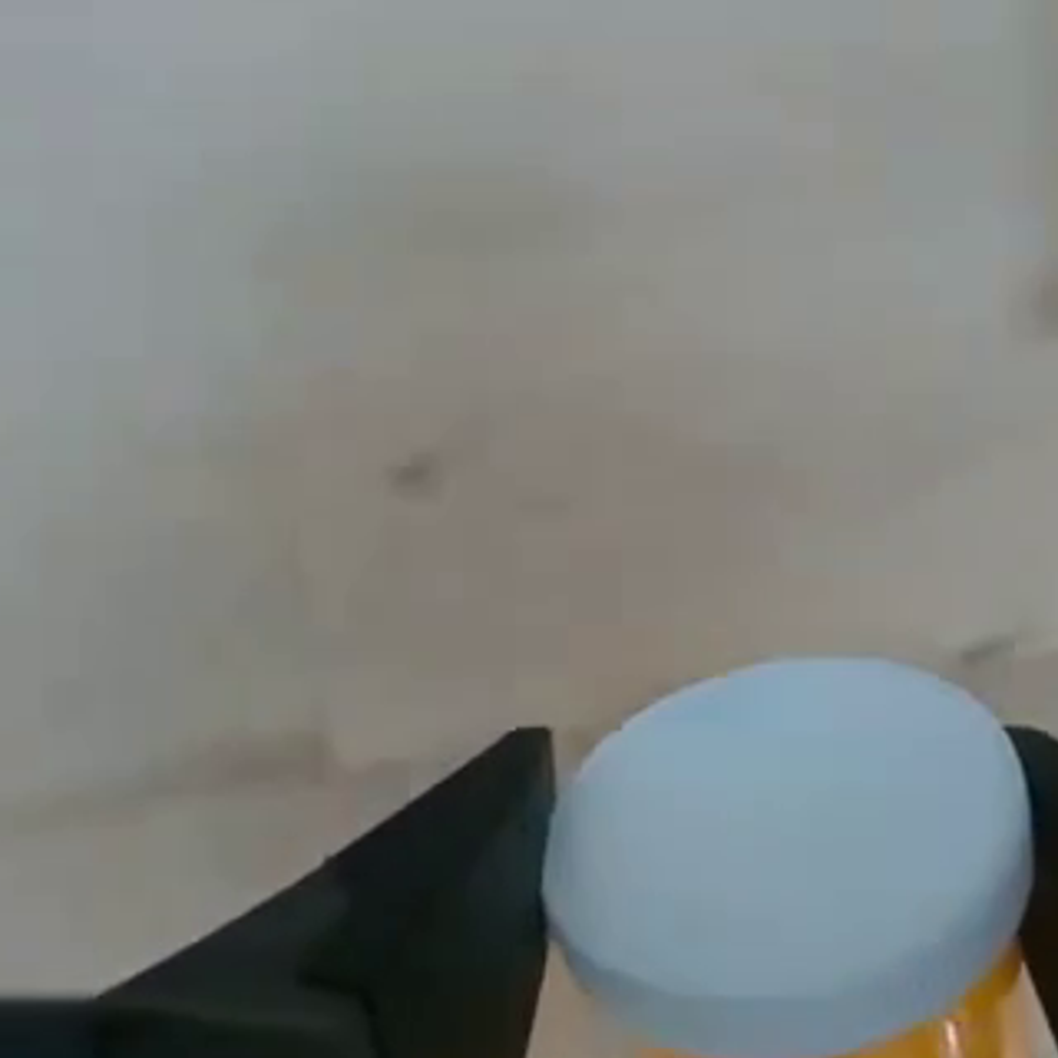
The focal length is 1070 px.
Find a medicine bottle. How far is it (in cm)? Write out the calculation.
Position in the image: (798, 900)
Edge pixels: (550, 919), (1023, 919)
Apparent span = 1023 − 550 = 473 px
Real span ≈ 3.8 cm
Distance from the camera = focal length × real span ÷ apparent span = 1070 × 3.8 ÷ 473 = 8.6 cm
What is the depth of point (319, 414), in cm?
12.5
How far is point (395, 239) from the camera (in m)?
0.122
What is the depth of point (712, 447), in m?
0.139
